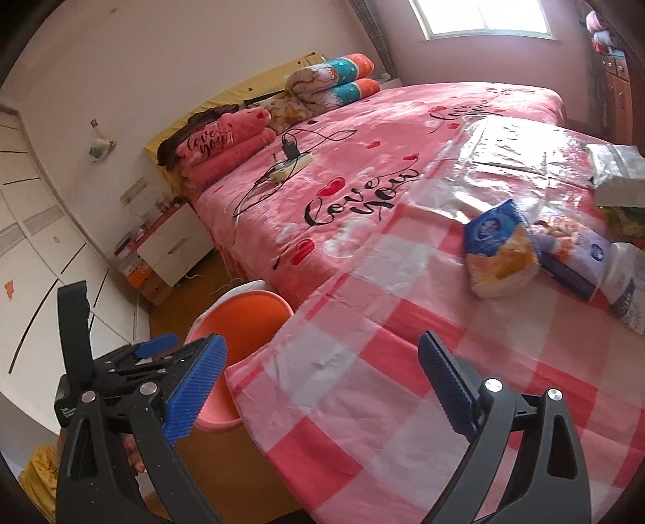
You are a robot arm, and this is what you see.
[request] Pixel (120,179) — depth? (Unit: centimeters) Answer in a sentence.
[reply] Seen from the camera, pixel (120,179) lies at a depth of 132.9 centimeters.
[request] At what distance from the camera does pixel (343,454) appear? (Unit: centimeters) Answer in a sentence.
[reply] The depth of pixel (343,454) is 11.9 centimeters.
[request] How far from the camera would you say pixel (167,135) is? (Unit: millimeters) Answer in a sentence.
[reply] The estimated depth of pixel (167,135) from the camera is 1390 millimeters.
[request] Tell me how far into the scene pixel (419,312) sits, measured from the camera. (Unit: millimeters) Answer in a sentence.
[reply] Pixel (419,312) lies at roughly 165 millimeters from the camera.
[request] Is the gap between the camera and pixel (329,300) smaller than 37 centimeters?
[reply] Yep.
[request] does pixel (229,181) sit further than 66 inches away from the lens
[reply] Nope.
